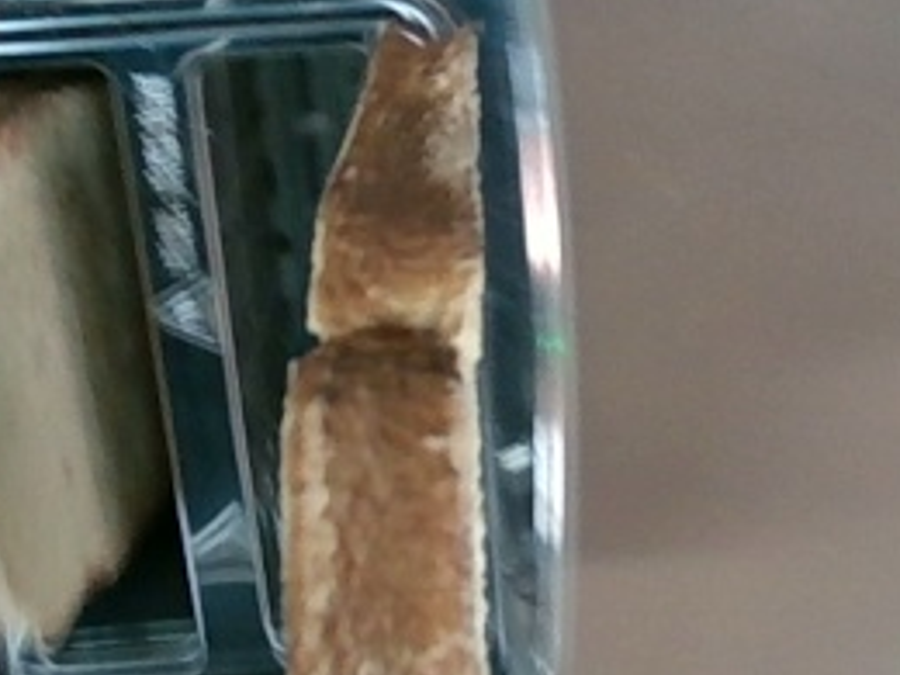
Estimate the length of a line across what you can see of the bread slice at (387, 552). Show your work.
Real size ≈ 1.9 cm
Edges: (281, 555), (481, 550)
Size in the image = sqrt((481 - 281)^2 + (555 - 550)^2) = 200 px
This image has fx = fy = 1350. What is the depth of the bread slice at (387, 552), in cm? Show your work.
Depth = focal length * real size / size in the image = 1350 * 1.9 / 200 = 12.8 cm
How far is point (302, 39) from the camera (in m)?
0.258
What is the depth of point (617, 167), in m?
0.464
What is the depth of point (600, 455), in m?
0.503
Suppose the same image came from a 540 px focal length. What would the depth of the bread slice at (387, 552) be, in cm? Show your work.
Depth = focal length * real size / size in the image = 540 * 1.9 / 200 = 5.1 cm
